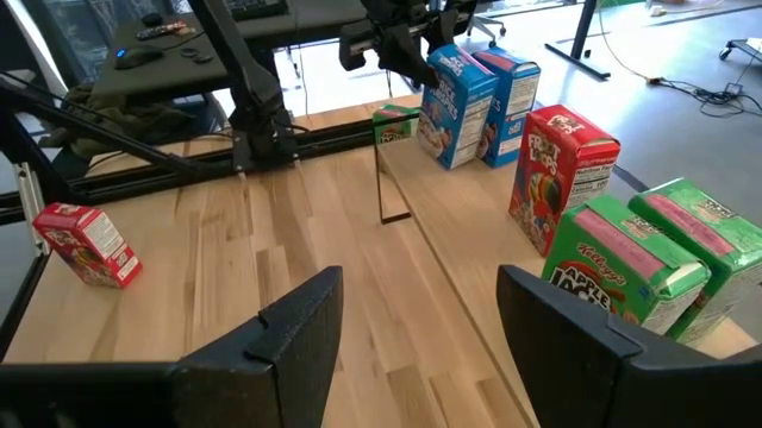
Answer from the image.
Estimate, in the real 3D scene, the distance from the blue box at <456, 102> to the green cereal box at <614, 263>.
24 centimeters
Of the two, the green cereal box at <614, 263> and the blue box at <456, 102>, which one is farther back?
the blue box
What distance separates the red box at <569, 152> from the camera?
30 centimeters
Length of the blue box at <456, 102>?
13 centimeters
